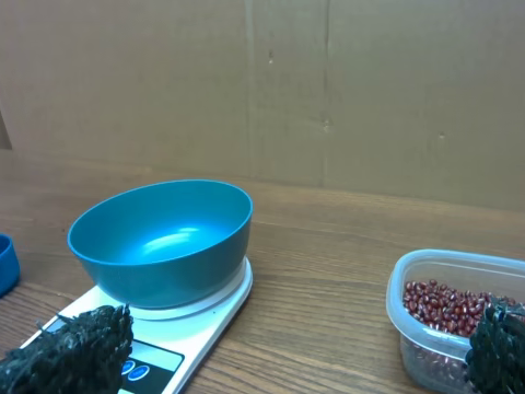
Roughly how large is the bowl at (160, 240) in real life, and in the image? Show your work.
True span: about 13.5 cm
Opposite edges: (84, 265), (249, 224)
Span in pixels = sqrt((249 - 84)^2 + (265 - 224)^2) = 170 px
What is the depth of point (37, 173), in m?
0.741
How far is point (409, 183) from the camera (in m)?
0.611
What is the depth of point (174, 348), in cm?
29.8
